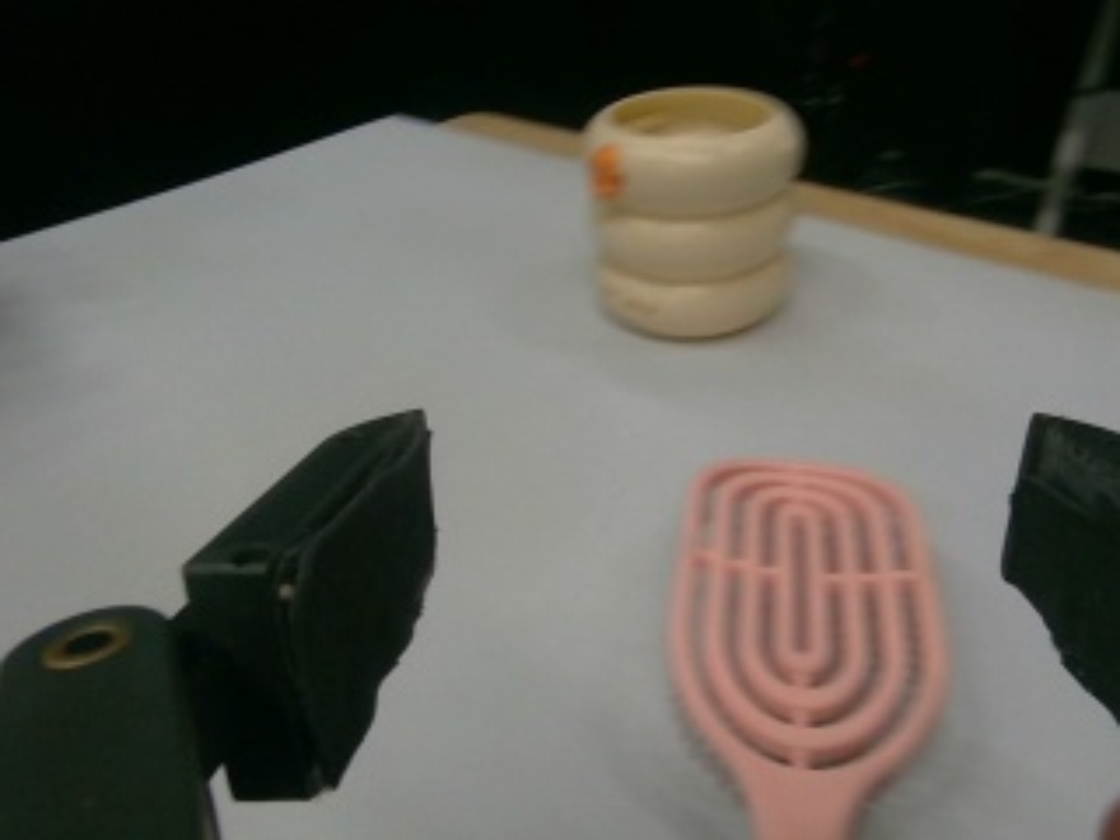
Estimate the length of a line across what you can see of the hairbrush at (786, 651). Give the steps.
Actual span ≈ 7.1 cm
Edge pixels: (670, 651), (946, 651)
Span in pixels = 946 - 670 = 276 px
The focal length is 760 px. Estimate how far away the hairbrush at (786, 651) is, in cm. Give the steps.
Distance = focal length * actual span / span in pixels = 760 * 7.1 / 276 = 19.6 cm
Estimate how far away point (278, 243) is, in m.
0.50
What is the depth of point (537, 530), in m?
0.28
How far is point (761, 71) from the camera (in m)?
1.60
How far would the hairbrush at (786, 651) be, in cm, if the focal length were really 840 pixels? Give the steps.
Distance = focal length * actual span / span in pixels = 840 * 7.1 / 276 = 21.6 cm
